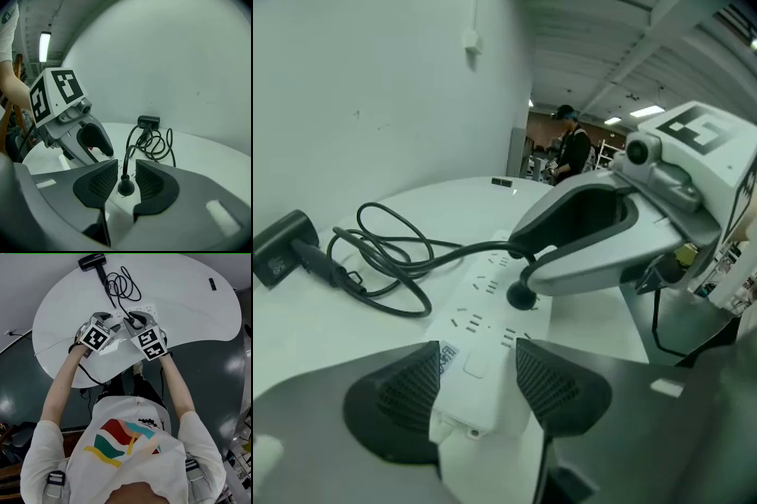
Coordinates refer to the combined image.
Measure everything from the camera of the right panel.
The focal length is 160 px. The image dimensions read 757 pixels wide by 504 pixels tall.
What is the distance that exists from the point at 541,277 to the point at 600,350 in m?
0.128

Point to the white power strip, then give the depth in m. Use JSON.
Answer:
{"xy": [479, 332], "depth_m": 0.111}

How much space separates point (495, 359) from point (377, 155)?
45.9 cm

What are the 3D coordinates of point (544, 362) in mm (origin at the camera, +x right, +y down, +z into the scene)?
(19, 50, 65)

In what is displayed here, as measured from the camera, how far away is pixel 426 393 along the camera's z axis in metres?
0.062

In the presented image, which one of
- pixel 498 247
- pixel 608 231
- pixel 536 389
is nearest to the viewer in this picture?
pixel 536 389

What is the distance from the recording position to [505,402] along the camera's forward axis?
85mm

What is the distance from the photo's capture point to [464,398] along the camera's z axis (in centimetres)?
8.0

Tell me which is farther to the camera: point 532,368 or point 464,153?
point 464,153

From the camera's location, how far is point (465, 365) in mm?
102

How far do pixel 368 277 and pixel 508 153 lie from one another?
1673 mm

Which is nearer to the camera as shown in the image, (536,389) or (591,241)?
(536,389)

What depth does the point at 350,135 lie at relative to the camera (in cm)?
19.8

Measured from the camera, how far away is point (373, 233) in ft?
0.717

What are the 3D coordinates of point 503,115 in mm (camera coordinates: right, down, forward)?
(25, -1023, 1033)

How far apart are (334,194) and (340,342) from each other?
29.8 cm

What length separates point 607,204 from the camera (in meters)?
0.123

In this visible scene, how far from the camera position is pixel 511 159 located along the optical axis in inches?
59.49
